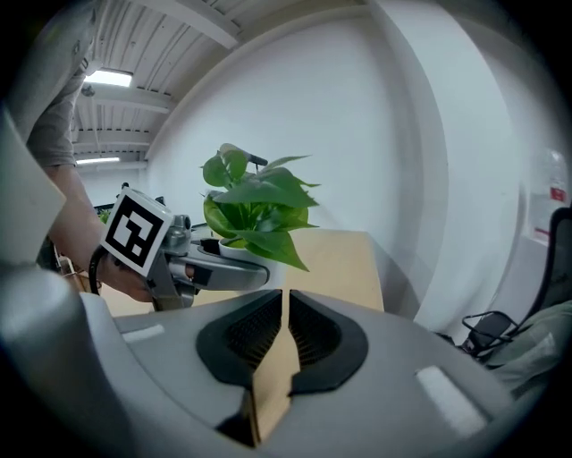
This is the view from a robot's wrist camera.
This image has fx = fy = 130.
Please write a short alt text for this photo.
A wrist-camera view of a leafy green potted plant near a white wall, with a person's arm and a handheld device bearing a black-and-white marker on the left.

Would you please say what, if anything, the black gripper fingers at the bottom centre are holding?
The black gripper fingers at the bottom centre do not appear to be holding anything.

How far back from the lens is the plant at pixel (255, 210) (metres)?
0.149 m.

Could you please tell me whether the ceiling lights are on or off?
They are on.

